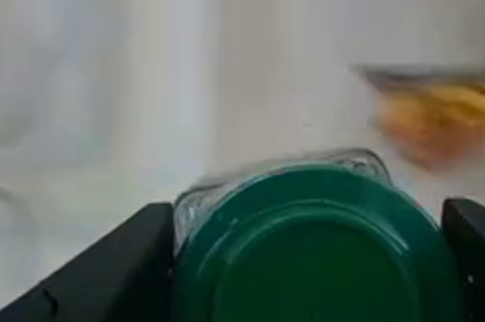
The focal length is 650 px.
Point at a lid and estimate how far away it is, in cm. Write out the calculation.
Position in the image: (314, 306)
Edges: (172, 313), (461, 313)
Apparent size = 461 - 172 = 289 px
Real size ≈ 4.2 cm
Depth = focal length · real size / apparent size = 650 · 4.2 / 289 = 9.4 cm
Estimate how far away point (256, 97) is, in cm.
40.1
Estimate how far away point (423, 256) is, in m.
0.09
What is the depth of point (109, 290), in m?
0.07
